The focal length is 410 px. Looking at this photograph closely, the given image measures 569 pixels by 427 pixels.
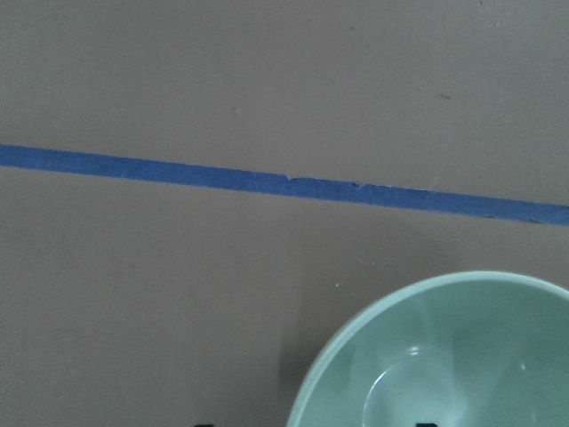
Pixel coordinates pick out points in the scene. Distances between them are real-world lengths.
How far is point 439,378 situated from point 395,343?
1.03 inches

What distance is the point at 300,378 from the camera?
0.183m

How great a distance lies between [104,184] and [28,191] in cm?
3.4

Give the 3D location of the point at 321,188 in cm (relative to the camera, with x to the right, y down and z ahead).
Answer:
(1.7, -1.3, 19.2)

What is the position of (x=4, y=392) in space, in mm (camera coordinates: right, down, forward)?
(-120, 76, 176)

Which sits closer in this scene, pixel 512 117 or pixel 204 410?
pixel 204 410

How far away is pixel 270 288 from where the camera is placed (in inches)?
7.34

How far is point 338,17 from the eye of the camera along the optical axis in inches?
7.96

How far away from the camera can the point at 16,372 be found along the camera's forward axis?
6.96 inches

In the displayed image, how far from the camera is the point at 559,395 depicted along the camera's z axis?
16.8 cm

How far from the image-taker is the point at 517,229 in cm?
19.6

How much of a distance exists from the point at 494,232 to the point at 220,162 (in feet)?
0.435

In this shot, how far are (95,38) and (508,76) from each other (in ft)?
0.657

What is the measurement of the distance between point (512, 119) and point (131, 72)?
184mm

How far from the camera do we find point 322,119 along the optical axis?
19.6cm

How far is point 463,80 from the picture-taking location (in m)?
0.202

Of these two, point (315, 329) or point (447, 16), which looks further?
point (447, 16)

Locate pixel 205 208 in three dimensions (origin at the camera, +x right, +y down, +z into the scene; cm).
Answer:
(-3.6, -0.3, 18.8)

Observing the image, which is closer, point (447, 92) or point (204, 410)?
point (204, 410)

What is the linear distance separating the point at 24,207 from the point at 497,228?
0.712ft

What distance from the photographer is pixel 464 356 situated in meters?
0.179
